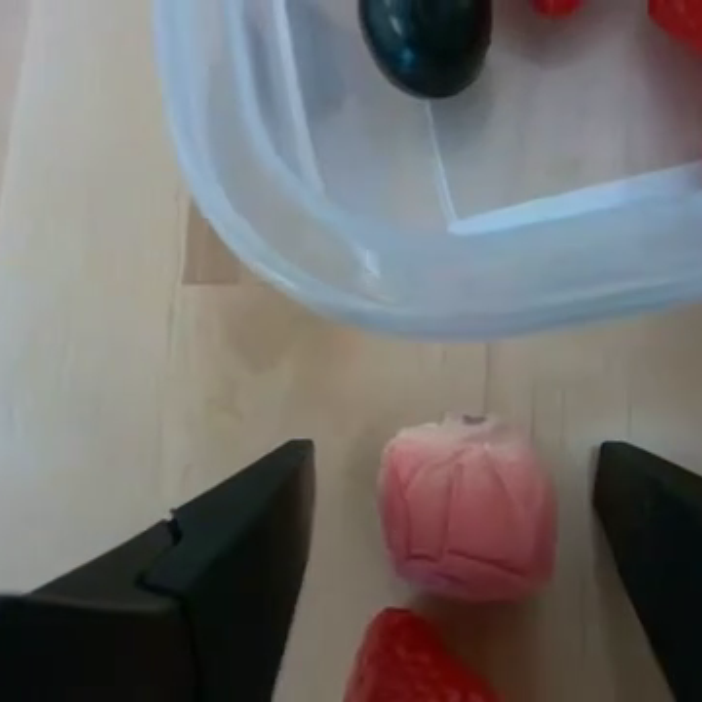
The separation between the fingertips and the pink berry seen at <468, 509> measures 1.6cm.
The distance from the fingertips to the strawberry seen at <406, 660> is 3.2cm.
